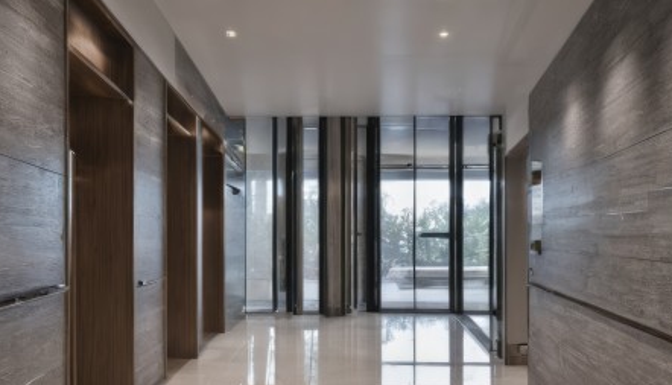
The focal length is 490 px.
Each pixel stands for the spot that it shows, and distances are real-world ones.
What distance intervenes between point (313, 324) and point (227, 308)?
1456 millimetres

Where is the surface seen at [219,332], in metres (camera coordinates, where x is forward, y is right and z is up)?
(7.28, -1.72, -2.09)

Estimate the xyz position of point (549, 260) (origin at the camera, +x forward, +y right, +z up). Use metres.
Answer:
(3.75, 1.71, -0.55)

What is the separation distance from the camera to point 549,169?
12.5ft

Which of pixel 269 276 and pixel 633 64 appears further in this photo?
pixel 269 276

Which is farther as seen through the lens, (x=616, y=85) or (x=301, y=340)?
(x=301, y=340)

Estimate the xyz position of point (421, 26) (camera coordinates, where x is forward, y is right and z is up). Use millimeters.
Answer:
(4506, 800, 1527)

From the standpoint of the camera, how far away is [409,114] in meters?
7.95

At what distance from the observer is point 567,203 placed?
3325mm

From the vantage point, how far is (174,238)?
5928mm

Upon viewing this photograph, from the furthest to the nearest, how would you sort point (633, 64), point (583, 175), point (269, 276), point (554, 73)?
point (269, 276) → point (554, 73) → point (583, 175) → point (633, 64)

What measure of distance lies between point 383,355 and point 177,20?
4304 millimetres

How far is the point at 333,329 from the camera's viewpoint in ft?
24.7

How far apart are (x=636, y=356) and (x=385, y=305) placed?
285 inches

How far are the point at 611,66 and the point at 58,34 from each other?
10.1 ft

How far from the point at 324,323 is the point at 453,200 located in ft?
11.3

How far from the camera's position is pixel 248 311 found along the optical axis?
9.22 metres

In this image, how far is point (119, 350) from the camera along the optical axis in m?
4.02

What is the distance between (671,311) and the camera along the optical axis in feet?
6.37

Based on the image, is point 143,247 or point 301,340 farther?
point 301,340

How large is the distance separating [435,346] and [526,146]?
2.91 m

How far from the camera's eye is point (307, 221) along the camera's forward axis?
9263mm

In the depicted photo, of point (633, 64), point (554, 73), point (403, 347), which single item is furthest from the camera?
point (403, 347)
